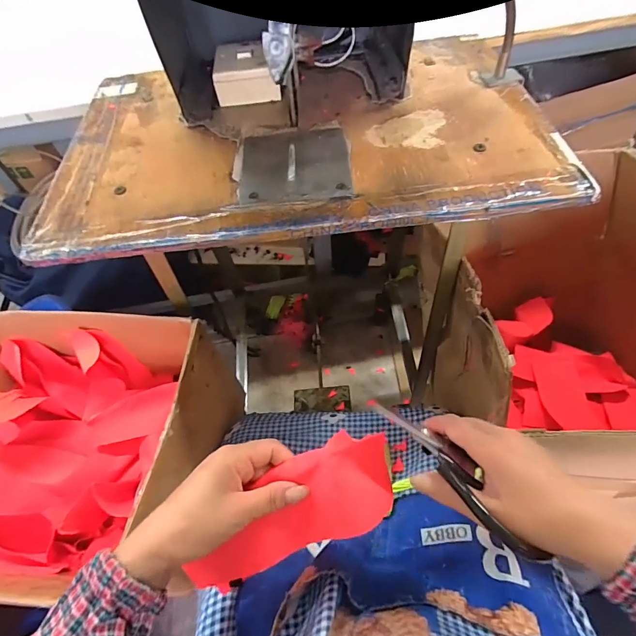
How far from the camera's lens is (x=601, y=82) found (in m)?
0.865

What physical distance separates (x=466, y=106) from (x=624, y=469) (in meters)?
0.515

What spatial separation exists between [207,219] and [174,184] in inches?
3.39

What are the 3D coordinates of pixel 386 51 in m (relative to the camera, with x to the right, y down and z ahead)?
(0.102, -0.396, 0.567)

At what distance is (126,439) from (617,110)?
4.101 feet

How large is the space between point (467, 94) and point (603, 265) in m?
0.520

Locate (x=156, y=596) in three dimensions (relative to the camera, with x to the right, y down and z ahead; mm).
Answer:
(-119, 205, 281)

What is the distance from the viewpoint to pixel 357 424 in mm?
610

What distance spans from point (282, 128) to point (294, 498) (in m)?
0.444

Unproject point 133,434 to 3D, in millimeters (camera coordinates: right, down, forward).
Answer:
(-306, 193, 632)

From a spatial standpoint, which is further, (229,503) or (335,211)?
(335,211)

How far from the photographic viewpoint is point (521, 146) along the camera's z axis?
1.435 ft

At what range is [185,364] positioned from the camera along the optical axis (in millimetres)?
507

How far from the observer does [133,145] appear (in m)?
0.506

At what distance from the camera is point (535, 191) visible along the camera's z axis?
15.67 inches

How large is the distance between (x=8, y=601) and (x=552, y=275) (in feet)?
3.578

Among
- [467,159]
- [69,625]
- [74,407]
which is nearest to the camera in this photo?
[69,625]

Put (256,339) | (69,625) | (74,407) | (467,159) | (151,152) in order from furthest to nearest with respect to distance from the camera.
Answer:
1. (256,339)
2. (74,407)
3. (151,152)
4. (467,159)
5. (69,625)

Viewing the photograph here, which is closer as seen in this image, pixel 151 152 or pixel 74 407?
pixel 151 152

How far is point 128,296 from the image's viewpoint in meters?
1.300

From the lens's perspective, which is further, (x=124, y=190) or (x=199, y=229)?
(x=124, y=190)

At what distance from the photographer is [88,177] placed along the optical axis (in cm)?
46.8

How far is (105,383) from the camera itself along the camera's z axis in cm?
70.8
